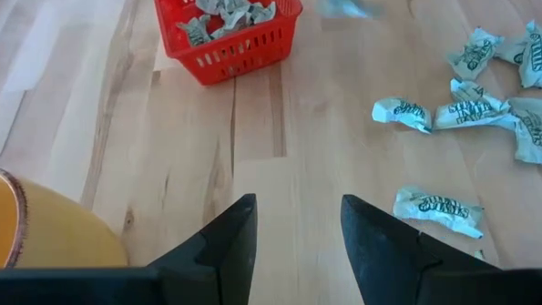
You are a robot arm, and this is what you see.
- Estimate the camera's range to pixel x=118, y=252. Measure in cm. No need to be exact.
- 20 centimeters
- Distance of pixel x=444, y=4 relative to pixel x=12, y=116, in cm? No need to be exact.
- 45 centimeters
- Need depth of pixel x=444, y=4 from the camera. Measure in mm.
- 287 millimeters
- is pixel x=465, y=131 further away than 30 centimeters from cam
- no
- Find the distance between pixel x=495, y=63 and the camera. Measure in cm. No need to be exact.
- 25 centimeters
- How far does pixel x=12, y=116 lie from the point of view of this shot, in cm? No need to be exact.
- 30 centimeters
